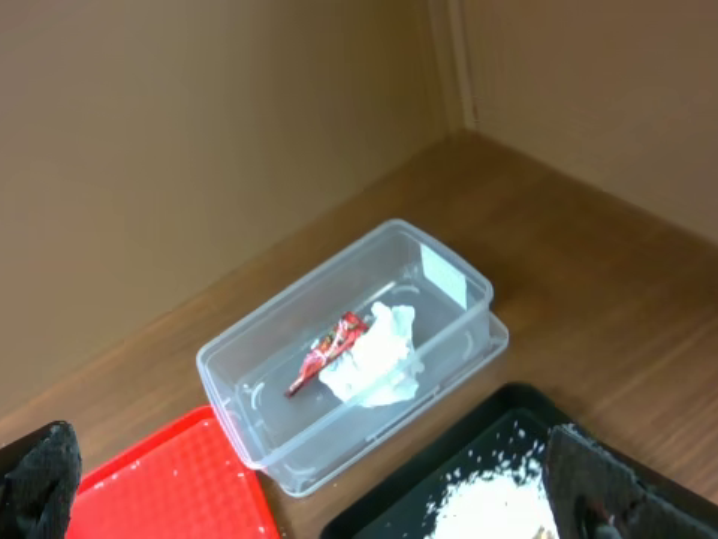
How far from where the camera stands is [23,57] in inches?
20.00

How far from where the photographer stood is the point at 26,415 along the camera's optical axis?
720mm

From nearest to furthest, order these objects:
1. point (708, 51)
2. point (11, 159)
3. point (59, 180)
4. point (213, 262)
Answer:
point (708, 51), point (11, 159), point (59, 180), point (213, 262)

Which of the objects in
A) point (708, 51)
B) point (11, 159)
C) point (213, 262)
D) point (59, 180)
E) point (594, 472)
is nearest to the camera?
point (594, 472)

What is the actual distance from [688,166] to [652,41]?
15.1 centimetres

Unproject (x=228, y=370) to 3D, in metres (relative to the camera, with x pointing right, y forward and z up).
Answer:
(-0.170, 0.617, -0.131)

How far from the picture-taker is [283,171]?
2.533 feet

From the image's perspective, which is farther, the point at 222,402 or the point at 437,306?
the point at 437,306

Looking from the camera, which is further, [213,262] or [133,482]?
[213,262]

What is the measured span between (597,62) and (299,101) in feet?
1.28

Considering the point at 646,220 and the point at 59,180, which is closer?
the point at 59,180

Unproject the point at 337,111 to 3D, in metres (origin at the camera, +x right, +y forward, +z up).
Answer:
(-0.035, 0.762, 0.248)

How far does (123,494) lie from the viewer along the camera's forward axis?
0.58 meters

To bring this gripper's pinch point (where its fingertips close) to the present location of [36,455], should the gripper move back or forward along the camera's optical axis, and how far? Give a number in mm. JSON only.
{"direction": "back", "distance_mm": 19}

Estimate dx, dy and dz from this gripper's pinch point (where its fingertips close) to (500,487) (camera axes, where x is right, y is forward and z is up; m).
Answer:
(0.148, 0.398, -0.180)

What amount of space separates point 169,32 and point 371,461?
564mm

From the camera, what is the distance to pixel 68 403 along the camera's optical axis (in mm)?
714

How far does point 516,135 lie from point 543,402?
0.47 meters

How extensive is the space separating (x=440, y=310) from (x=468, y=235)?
0.14 metres

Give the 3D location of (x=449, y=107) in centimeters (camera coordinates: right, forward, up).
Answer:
(15.8, 87.7, 28.8)

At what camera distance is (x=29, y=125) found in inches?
21.49

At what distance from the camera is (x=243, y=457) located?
46.6cm

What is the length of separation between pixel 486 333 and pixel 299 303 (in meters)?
0.23

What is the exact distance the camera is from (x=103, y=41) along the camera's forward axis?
54.1cm

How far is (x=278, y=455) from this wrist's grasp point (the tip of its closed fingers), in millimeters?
403

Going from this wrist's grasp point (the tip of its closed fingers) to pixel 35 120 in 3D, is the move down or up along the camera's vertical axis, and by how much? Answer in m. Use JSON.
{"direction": "up", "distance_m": 0.215}

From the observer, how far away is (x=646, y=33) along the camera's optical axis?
0.55 m
